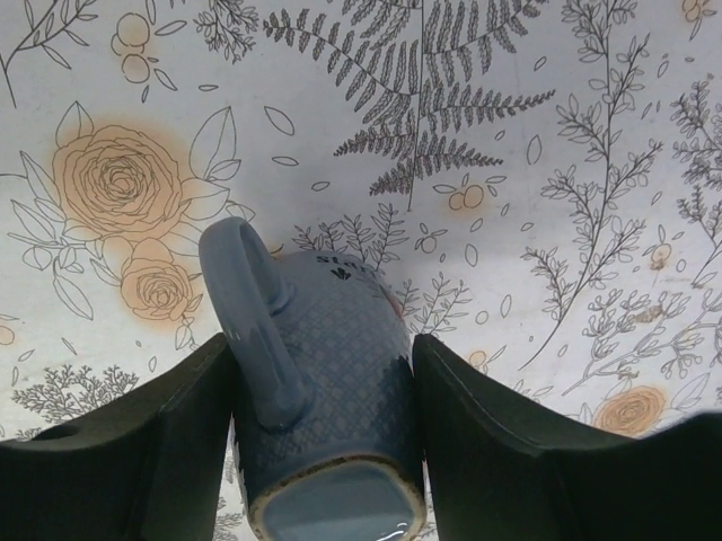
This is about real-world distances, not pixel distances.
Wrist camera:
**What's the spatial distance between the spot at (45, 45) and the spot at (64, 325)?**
Around 9.8 centimeters.

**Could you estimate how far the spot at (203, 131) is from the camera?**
The depth is 15.6 centimeters.

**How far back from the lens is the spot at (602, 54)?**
Estimated at 17.0 centimeters.

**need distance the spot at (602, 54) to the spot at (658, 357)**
Roughly 15.2 centimeters.

